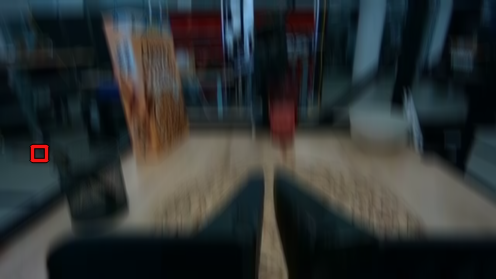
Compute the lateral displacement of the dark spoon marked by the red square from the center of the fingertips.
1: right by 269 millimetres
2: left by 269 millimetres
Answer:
2
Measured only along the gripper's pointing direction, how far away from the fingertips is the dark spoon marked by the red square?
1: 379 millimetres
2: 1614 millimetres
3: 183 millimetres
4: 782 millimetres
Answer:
3
